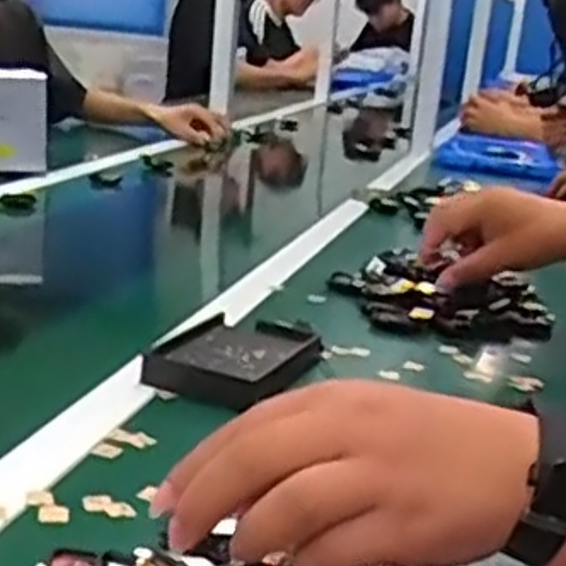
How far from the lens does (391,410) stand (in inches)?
16.33

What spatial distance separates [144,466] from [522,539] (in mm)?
274

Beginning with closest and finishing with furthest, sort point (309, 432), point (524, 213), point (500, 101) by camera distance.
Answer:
point (309, 432), point (524, 213), point (500, 101)

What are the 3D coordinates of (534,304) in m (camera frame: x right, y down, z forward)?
(0.243, 0.022, 1.015)

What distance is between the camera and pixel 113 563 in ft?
1.512

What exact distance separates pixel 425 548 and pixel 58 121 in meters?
1.987

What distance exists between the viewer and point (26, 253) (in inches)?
57.19

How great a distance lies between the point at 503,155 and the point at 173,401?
1.506m

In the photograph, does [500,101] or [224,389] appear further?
[500,101]

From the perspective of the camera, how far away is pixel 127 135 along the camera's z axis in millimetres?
2208

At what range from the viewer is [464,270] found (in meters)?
0.947

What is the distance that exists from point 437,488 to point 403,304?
56.5 cm

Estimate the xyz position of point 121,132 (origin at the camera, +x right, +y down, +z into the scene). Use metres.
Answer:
(-0.345, -0.319, 2.215)

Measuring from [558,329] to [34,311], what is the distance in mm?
1218

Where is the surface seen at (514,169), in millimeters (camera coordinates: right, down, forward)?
(441, -215, 2028)

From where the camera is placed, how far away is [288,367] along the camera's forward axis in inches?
30.37

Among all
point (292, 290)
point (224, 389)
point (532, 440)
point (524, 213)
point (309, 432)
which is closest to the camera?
point (309, 432)

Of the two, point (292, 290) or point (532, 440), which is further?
point (292, 290)

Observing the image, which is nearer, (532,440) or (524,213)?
(532,440)

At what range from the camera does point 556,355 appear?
92.2 cm

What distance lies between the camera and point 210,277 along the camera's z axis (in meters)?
2.277

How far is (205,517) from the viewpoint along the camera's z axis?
15.72 inches

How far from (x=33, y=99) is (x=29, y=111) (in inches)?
0.78
